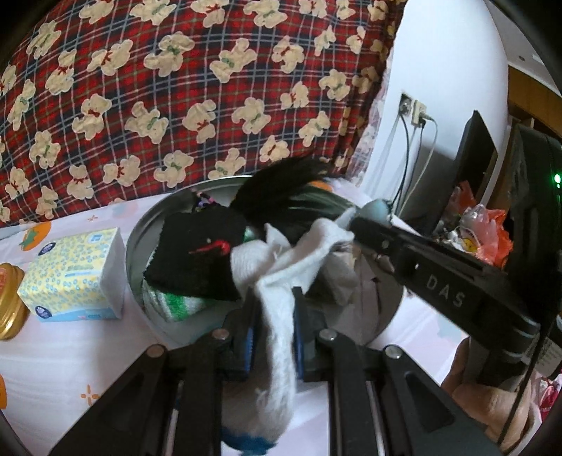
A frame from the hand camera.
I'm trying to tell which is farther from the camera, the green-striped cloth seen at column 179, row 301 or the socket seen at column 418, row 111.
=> the socket
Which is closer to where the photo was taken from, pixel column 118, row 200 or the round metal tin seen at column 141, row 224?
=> the round metal tin seen at column 141, row 224
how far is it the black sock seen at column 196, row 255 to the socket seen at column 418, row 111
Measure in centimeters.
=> 78.5 cm
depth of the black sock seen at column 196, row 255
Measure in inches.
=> 6.6 in
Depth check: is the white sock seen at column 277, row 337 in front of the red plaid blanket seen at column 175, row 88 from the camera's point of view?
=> yes
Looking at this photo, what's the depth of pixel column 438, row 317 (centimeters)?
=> 21.0 cm
